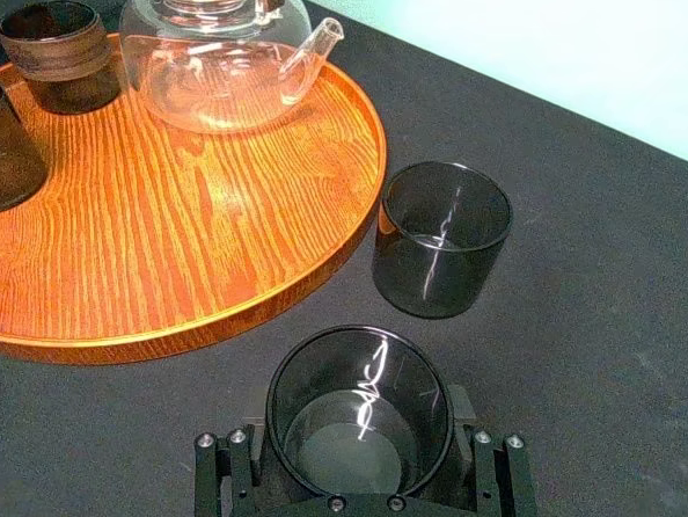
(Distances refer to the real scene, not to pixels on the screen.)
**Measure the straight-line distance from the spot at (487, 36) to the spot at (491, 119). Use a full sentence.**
The vector from the spot at (487, 36) to the spot at (491, 119) has a length of 95 mm.

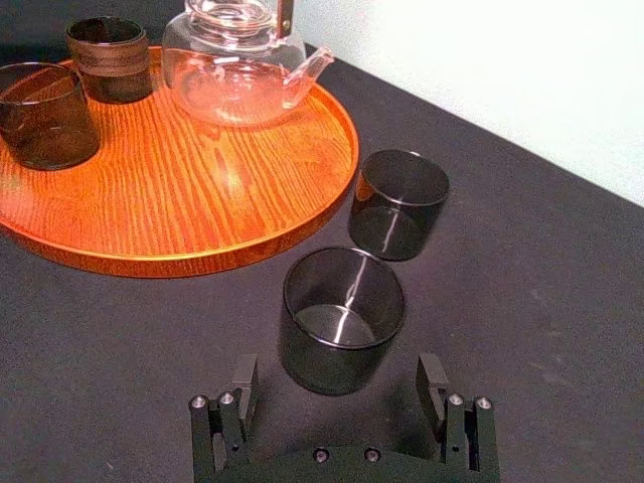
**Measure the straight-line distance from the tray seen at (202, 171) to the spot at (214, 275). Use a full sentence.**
The vector from the tray seen at (202, 171) to the spot at (214, 275) has a length of 115 mm.

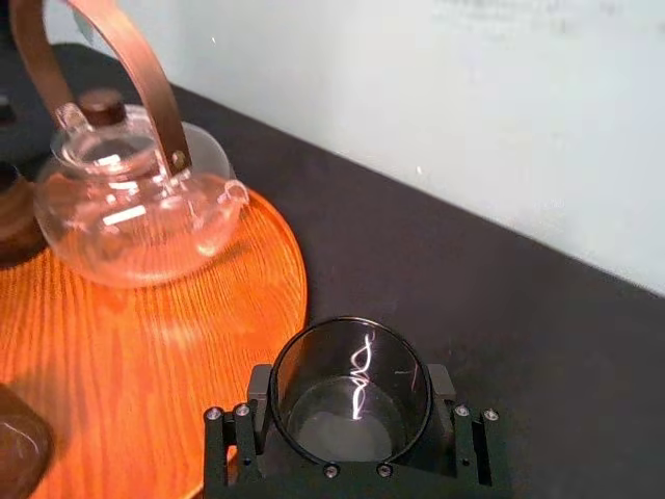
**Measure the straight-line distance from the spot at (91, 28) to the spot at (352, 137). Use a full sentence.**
The vector from the spot at (91, 28) to the spot at (352, 137) has a length of 574 mm.

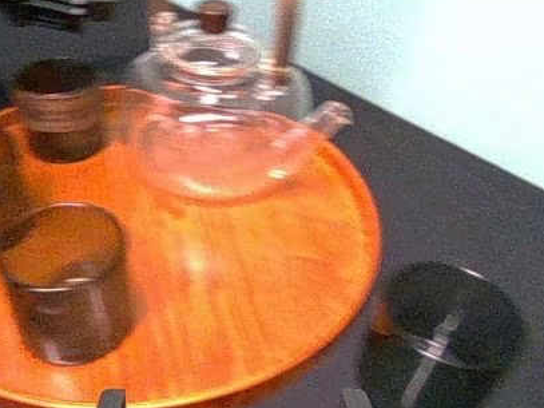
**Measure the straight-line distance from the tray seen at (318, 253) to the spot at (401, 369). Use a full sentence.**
The vector from the tray seen at (318, 253) to the spot at (401, 369) has a length of 117 mm.

